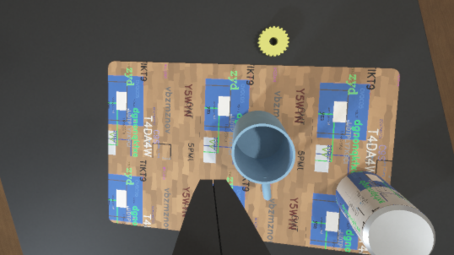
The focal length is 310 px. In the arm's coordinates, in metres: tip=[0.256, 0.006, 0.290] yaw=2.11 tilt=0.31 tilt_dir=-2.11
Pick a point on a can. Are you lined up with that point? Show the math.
Can: pixel (385, 219)
Spot straight below the gripper: (230, 99)
Error right in the picture: about 0.175 m
Error up in the picture: about -0.118 m
Picture right, in the arm's axes = (cos(yaw), sin(yaw)) = (cos(2.11), sin(2.11)) = (-0.513, 0.858)
Picture up, in the arm's axes = (-sin(yaw), cos(yaw)) = (-0.858, -0.513)
Move = error right * picture right + error up * picture up = 0.175 * (-0.513, 0.858) + (-0.118) * (-0.858, -0.513) = (0.011, 0.211) m
Target = tip + move = (0.256, 0.006) + (0.011, 0.211) = (0.267, 0.217) m
Distance to move = sqrt(0.011^2 + 0.211^2) = 0.211 m
Lined up (within 0.02 m)? 0.211 >= 0.02, so no
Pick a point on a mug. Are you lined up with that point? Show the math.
Mug: pixel (262, 149)
Spot straight below the gripper: (230, 99)
Error right in the picture: about 0.048 m
Error up in the picture: about -0.076 m
Picture right, in the arm's axes = (cos(yaw), sin(yaw)) = (cos(2.11), sin(2.11)) = (-0.513, 0.858)
Picture up, in the arm's axes = (-sin(yaw), cos(yaw)) = (-0.858, -0.513)
Move = error right * picture right + error up * picture up = 0.048 * (-0.513, 0.858) + (-0.076) * (-0.858, -0.513) = (0.041, 0.080) m
Target = tip + move = (0.256, 0.006) + (0.041, 0.080) = (0.297, 0.086) m
Distance to move = sqrt(0.041^2 + 0.080^2) = 0.090 m
Lined up (within 0.02 m)? 0.090 >= 0.02, so no
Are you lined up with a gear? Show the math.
Gear: pixel (279, 39)
Spot straight below the gripper: (230, 99)
Error right in the picture: about 0.069 m
Error up in the picture: about 0.089 m
Picture right, in the arm's axes = (cos(yaw), sin(yaw)) = (cos(2.11), sin(2.11)) = (-0.513, 0.858)
Picture up, in the arm's axes = (-sin(yaw), cos(yaw)) = (-0.858, -0.513)
Move = error right * picture right + error up * picture up = 0.069 * (-0.513, 0.858) + 0.089 * (-0.858, -0.513) = (-0.112, 0.014) m
Target = tip + move = (0.256, 0.006) + (-0.112, 0.014) = (0.144, 0.020) m
Distance to move = sqrt((-0.112)^2 + 0.014^2) = 0.113 m
Lined up (within 0.02 m)? 0.113 >= 0.02, so no
